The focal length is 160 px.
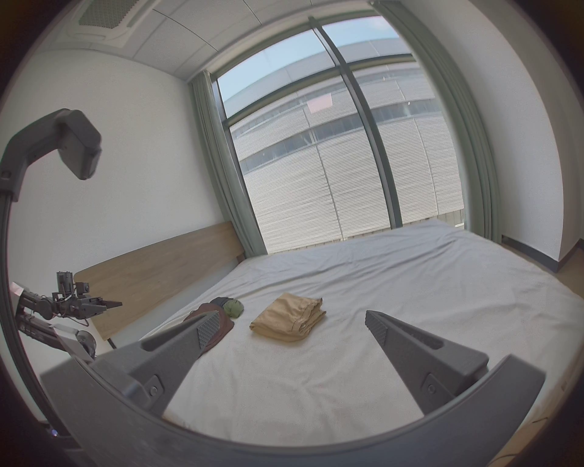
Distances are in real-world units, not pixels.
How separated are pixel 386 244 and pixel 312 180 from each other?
0.912 m

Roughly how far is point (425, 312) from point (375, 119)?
1.503 meters

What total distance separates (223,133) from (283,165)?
791mm

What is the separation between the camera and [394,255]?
0.802m

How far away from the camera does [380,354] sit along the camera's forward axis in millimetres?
315

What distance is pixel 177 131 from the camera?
49.28 inches

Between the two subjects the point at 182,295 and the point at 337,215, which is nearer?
the point at 182,295

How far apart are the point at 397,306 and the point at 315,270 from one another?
56.2cm

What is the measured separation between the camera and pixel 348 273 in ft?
2.635

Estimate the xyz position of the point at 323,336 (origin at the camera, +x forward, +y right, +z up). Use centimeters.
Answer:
(45.9, 10.3, -33.6)

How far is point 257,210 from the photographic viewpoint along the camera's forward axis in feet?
5.706

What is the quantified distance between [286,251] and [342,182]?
92.4cm

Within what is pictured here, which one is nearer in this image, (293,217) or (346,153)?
(346,153)

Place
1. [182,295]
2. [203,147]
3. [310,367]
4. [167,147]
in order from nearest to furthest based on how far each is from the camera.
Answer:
[310,367] < [182,295] < [167,147] < [203,147]

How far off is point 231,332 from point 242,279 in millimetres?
596

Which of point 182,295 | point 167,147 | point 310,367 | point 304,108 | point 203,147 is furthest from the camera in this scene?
point 203,147

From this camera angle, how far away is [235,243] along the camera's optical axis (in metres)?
1.675

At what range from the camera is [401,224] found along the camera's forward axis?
4.048 ft

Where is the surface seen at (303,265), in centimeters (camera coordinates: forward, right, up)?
(112.2, 8.4, -22.7)

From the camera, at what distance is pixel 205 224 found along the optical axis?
1.454 m

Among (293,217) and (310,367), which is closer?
(310,367)

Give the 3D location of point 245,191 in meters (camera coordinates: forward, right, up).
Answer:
(1.671, -0.511, 0.459)

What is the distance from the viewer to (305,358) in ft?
1.283
